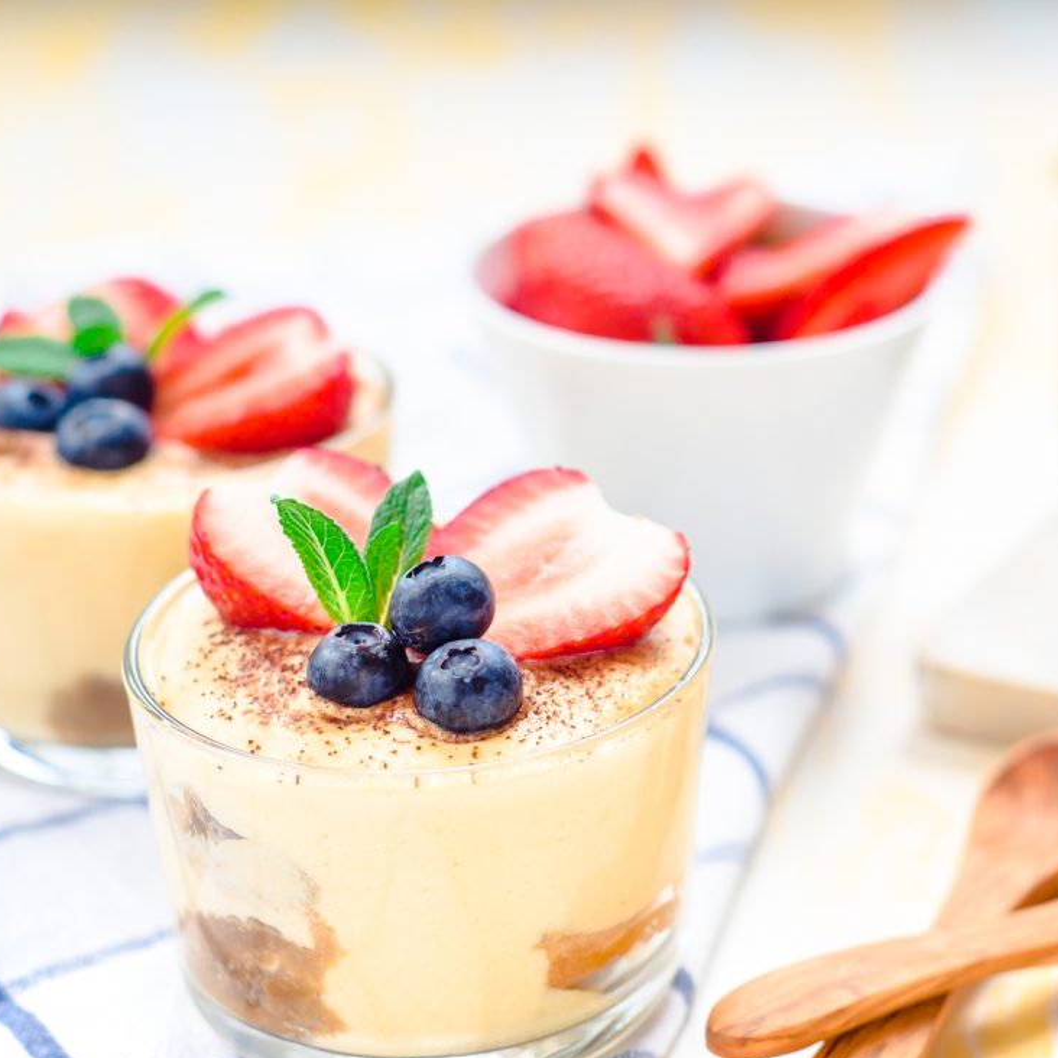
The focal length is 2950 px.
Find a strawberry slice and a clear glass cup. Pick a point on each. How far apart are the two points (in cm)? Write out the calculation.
Strawberry slice: at (567, 564), depth ≈ 44.4 cm
Clear glass cup: at (424, 892), depth ≈ 41.8 cm
Gap in the image plane ≈ 5.0 cm
Depth gap = 44.4 − 41.8 = 2.6 cm
Distance = √(gap in the image plane² + depth gap²) = √(5.0² + 2.6²) = 5.6 cm
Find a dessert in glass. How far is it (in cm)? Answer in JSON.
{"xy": [424, 776], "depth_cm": 40.9}
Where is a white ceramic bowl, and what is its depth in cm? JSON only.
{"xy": [717, 437], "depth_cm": 55.6}
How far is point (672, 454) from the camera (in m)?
0.56
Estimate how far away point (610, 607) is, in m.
0.44
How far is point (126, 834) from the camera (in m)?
0.50
